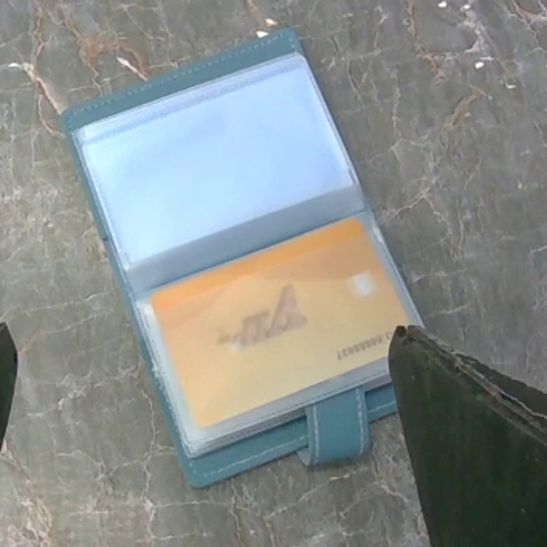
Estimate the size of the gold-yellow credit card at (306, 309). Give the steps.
True size ≈ 8.7 cm
Edges: (170, 363), (389, 277)
Size in pixels = sqrt((389 - 170)^2 + (363 - 277)^2) = 235 px
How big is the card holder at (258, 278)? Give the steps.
True size ≈ 16.3 cm
Edges: (183, 68), (325, 460)
Size in pixels = sqrt((325 - 183)^2 + (460 - 68)^2) = 417 px
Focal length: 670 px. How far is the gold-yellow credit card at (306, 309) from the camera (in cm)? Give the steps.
Depth = focal length * true size / size in pixels = 670 * 8.7 / 235 = 24.8 cm
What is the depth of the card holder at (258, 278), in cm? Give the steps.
Depth = focal length * true size / size in pixels = 670 * 16.3 / 417 = 26.2 cm
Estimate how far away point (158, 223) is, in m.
0.26
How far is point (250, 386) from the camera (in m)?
0.24
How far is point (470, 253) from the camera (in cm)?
26.4
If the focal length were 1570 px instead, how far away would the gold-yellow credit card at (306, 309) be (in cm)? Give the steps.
Depth = focal length * true size / size in pixels = 1570 * 8.7 / 235 = 58.1 cm
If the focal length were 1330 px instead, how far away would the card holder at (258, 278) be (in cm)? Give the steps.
Depth = focal length * true size / size in pixels = 1330 * 16.3 / 417 = 52.0 cm
